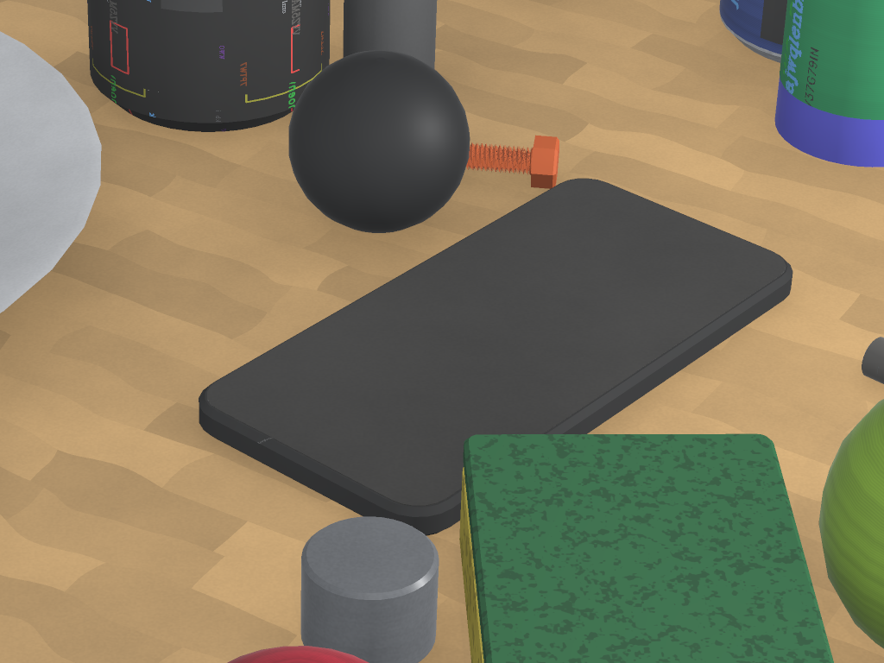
[request] What's the distance between the phone seen at [493, 348] and the cylinder seen at [370, 590]? In cm, please.
[reply] 12.1
[request] What's the distance between pixel [342, 154] and the ball seen at [379, 142]? In cm, please.
[reply] 1.0
[request] What's the distance between pixel [312, 410] and pixel [440, 63]? In cm, please.
[reply] 20.4
[request] What's the distance between pixel [128, 351] and pixel [712, 249]? In cm, please.
[reply] 15.5
[request] What's the distance between pixel [561, 640] and pixel [388, 594]? In cm, please.
[reply] 4.2
[request] When you look at this picture and think about how far things are from the camera, which would you say is nearer, the cylinder seen at [370, 590] or the phone seen at [493, 348]?
[reply] cylinder
[request] the depth at the ball seen at [379, 142]? In cm, please.
[reply] 70.0
[request] Of pixel [388, 594] and pixel [712, 249], which one is farther from the camera?
[reply] pixel [712, 249]
